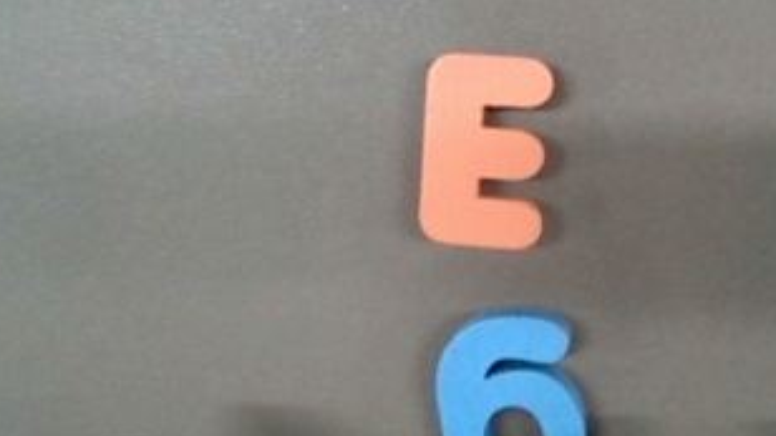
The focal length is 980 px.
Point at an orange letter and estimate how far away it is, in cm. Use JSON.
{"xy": [469, 154], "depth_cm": 16.2}
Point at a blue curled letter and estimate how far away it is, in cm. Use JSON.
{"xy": [497, 364], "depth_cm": 16.6}
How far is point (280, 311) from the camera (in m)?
0.174
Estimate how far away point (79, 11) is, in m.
0.174
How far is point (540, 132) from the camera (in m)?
0.168
